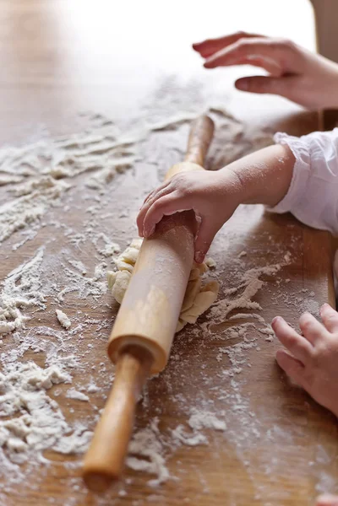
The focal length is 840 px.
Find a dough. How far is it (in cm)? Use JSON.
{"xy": [192, 293], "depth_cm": 75.5}
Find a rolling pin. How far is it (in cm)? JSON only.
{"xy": [146, 323], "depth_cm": 66.1}
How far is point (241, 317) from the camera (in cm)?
75.2
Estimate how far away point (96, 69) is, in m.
1.117
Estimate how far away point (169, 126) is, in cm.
99.5
